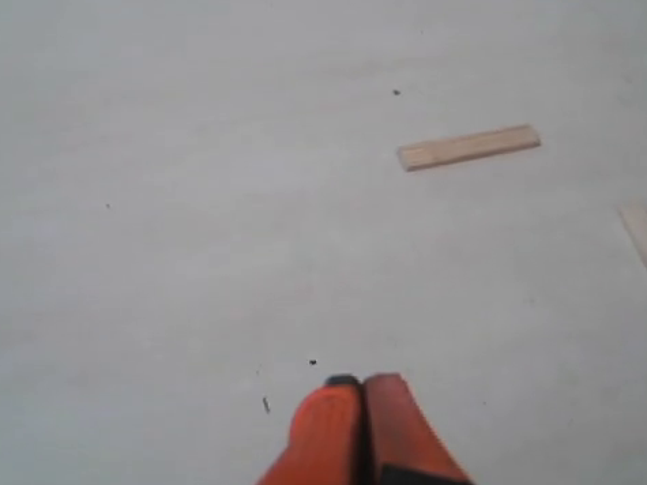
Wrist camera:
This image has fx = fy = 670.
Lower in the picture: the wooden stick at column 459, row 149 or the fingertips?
the fingertips
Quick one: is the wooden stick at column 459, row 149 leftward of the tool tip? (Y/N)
N
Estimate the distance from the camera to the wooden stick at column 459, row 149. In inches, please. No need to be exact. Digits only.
19
